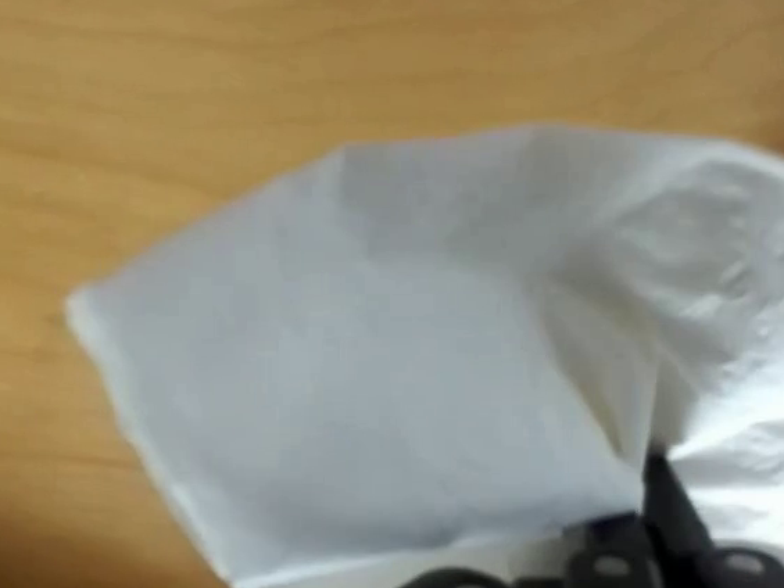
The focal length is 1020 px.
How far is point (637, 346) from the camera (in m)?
0.15
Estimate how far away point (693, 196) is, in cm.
15.0
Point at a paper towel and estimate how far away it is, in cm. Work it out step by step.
Position in the image: (498, 308)
Opposite edges: (597, 131), (626, 511)
Apparent size = √((626 - 597)² + (511 - 131)²) = 381 px
Real size ≈ 5.6 cm
Distance from the camera = focal length × real size / apparent size = 1020 × 5.6 / 381 = 15.0 cm
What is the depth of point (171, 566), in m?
0.29
